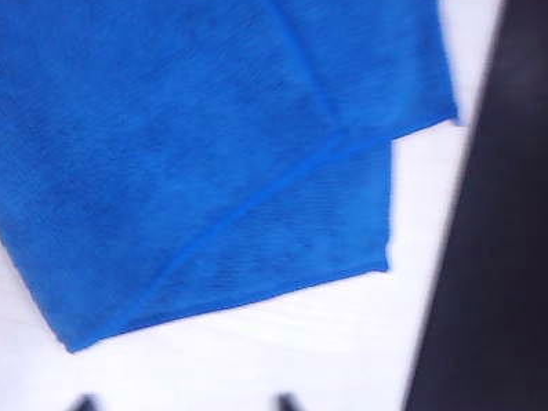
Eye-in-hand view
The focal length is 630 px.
Find the real distance, not the image one, between the point at x=282, y=124 and the point at x=68, y=25.
=> Roughly 9.0 centimetres.
Is the point at x=532, y=4 nearer to the camera than the point at x=282, y=124, or the other way round?
=> The point at x=282, y=124.
camera to the point at x=42, y=341 distance pls
=> Roughly 24.6 centimetres.
Checking: how far is the point at x=68, y=25 from my camera right now?
=> Roughly 20.3 centimetres.
Which one's nearer, the point at x=497, y=379 or the point at x=182, y=286?
=> The point at x=182, y=286.
depth of the point at x=267, y=266
=> Roughly 26.9 centimetres.
Length of the straight line joining the point at x=267, y=266 and the point at x=42, y=341?
=> Roughly 9.4 centimetres.
